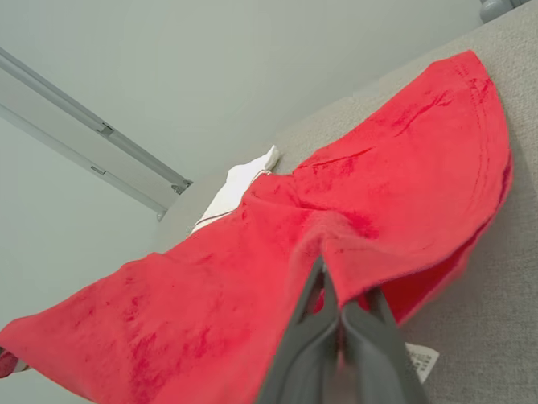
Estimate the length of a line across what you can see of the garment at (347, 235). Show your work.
True size ≈ 32.0 cm
Endpoints: (84, 397), (508, 137)
Apparent size = √((508 − 84)² + (397 − 137)²) = 497 px
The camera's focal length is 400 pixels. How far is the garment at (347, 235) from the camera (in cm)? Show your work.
Distance = focal length × true size / apparent size = 400 × 32.0 / 497 = 25.8 cm
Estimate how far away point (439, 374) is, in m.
0.20
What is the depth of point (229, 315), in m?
0.28
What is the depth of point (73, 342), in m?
0.29
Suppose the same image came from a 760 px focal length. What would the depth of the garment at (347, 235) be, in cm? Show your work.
Distance = focal length × true size / apparent size = 760 × 32.0 / 497 = 48.9 cm
